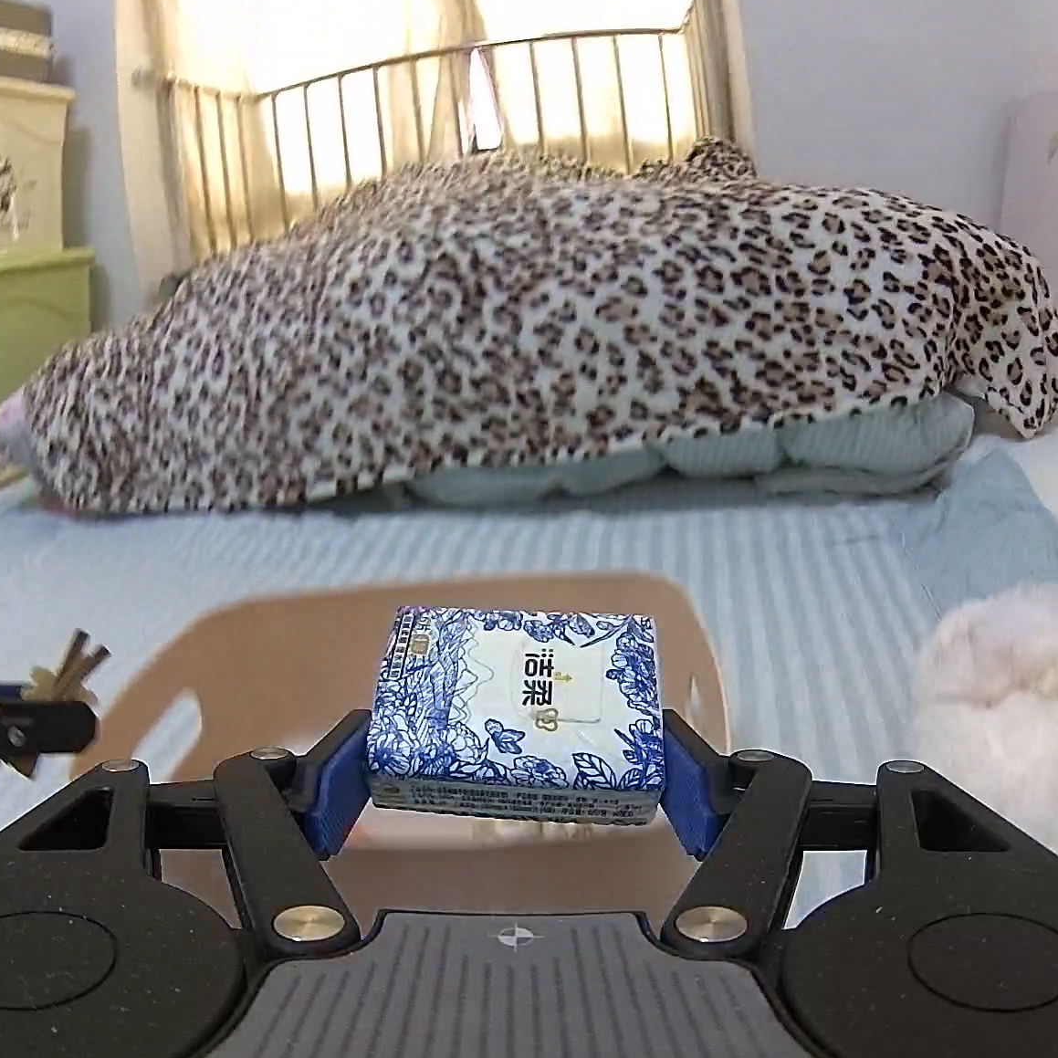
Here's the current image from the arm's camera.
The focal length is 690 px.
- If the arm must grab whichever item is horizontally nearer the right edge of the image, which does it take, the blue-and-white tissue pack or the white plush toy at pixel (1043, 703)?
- The white plush toy
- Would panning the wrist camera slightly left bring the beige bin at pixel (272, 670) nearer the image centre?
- Yes
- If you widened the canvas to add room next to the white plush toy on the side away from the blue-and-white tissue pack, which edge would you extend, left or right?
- Right
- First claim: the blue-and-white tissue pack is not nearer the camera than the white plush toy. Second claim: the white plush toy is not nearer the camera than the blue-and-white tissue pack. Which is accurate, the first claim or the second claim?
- The second claim
